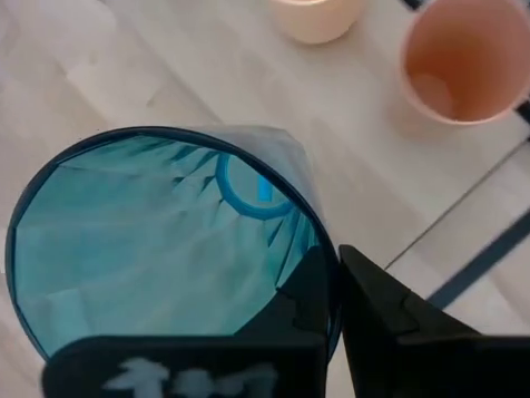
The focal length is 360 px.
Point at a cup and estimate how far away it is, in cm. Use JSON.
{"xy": [313, 18], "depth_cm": 26.6}
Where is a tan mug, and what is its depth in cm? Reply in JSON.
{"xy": [474, 50], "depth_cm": 24.0}
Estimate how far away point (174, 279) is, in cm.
14.1
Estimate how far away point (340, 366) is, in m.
0.392
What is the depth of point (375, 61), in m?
0.327
